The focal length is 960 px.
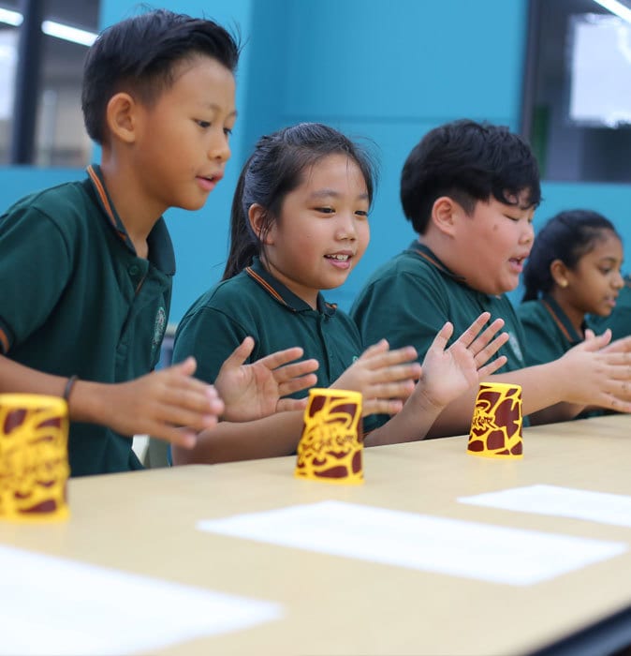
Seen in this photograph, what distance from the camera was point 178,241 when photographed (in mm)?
4652

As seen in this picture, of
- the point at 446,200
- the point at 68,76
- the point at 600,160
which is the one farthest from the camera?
the point at 68,76

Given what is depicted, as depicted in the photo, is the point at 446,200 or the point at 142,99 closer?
the point at 142,99

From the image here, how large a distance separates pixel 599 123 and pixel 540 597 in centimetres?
370

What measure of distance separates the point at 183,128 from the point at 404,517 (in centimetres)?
78

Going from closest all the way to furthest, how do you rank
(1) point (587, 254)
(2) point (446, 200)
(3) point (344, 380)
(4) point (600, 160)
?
(3) point (344, 380) < (2) point (446, 200) < (1) point (587, 254) < (4) point (600, 160)

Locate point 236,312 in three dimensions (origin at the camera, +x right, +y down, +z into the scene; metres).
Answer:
(-0.14, -0.03, 1.73)

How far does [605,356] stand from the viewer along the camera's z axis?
191 centimetres

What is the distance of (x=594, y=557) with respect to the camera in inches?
34.0

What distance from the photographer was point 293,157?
189 centimetres

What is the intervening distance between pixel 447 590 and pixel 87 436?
0.87 m

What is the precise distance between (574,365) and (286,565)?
1.27 meters

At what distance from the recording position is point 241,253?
2.03m

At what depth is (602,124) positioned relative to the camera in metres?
4.10

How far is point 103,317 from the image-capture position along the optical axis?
144 cm

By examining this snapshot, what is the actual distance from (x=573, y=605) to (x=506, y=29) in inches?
152

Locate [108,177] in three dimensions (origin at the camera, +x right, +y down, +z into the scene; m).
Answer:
(-0.33, -0.24, 1.53)

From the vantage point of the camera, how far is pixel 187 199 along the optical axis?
1524 mm

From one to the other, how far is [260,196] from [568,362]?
701mm

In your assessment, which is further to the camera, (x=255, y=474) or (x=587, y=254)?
(x=587, y=254)

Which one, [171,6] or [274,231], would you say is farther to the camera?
[171,6]

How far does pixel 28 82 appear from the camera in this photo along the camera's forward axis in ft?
17.6

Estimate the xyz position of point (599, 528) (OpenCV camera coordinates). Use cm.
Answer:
(29, 21, 99)
